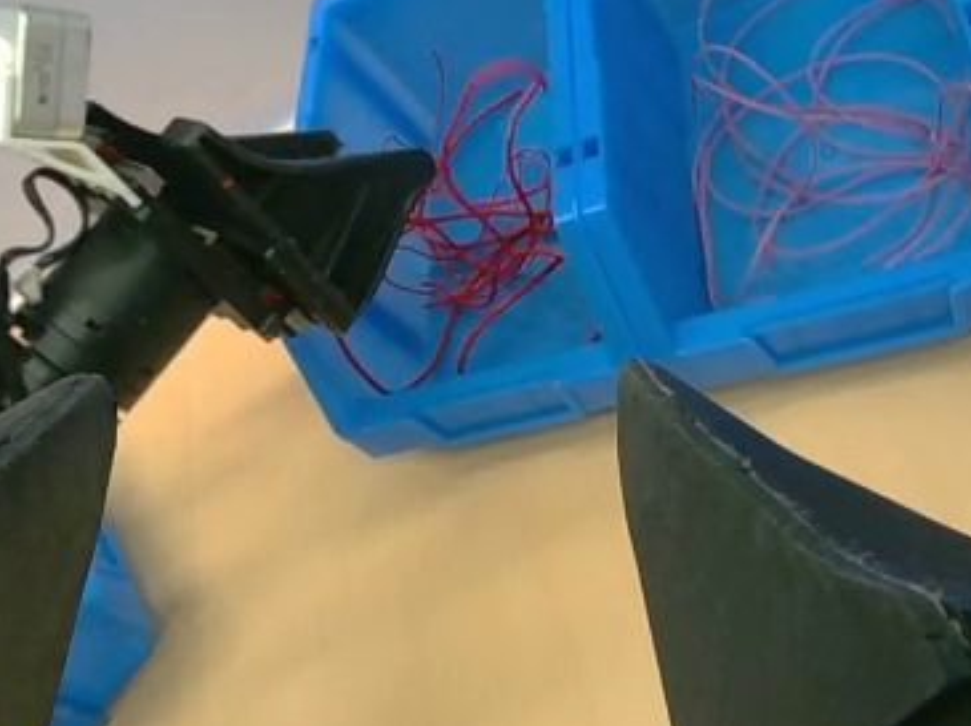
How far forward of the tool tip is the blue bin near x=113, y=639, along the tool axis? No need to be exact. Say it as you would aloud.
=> One hundred eleven millimetres.
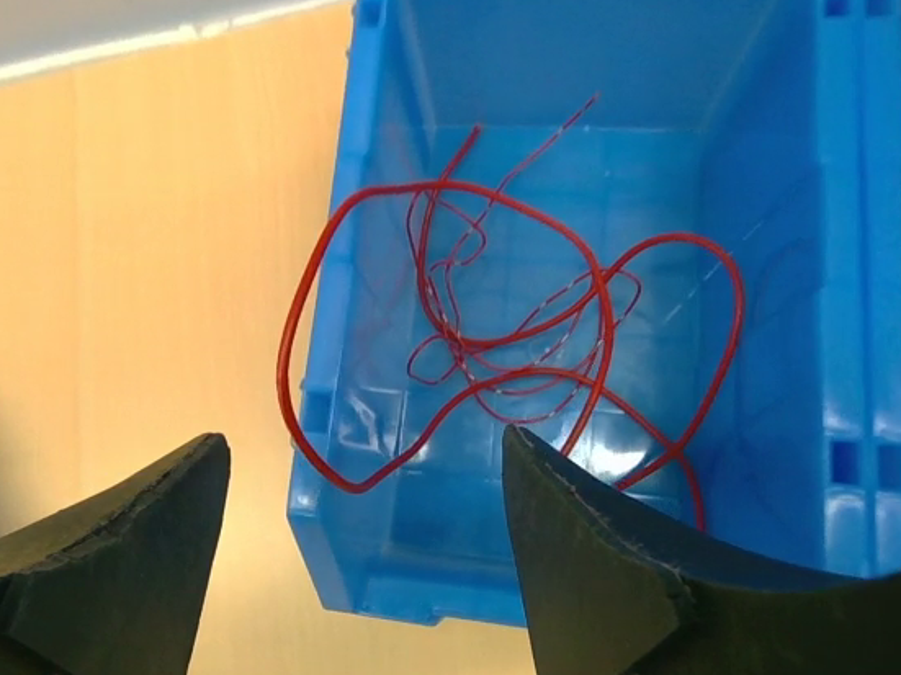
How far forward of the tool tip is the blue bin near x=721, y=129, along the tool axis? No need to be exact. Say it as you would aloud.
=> One hundred sixty millimetres.
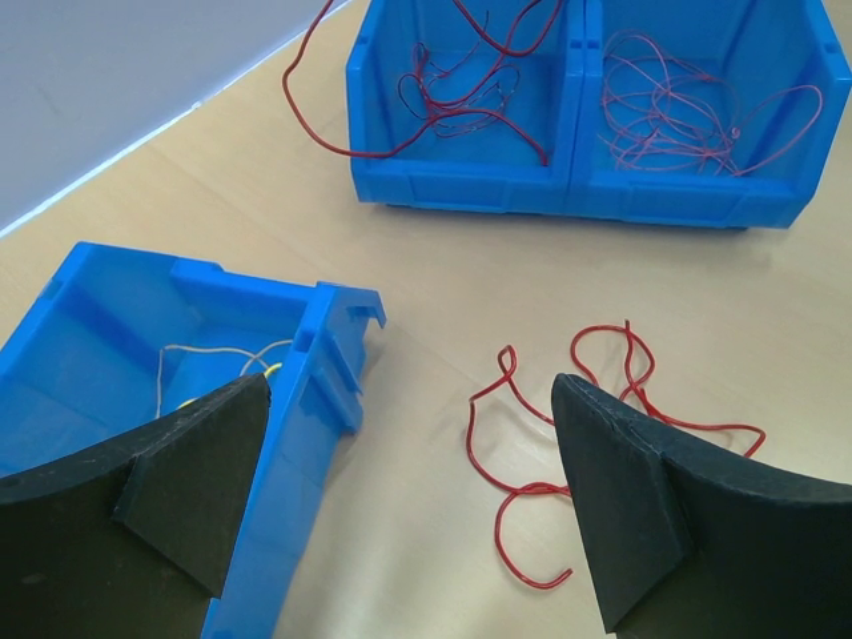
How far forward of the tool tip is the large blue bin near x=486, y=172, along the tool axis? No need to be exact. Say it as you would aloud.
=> Two hundred twenty-six millimetres.
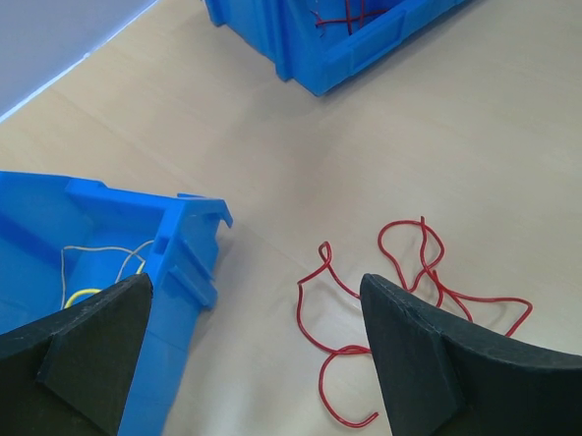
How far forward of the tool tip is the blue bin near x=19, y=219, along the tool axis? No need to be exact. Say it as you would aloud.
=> One hundred ten millimetres.
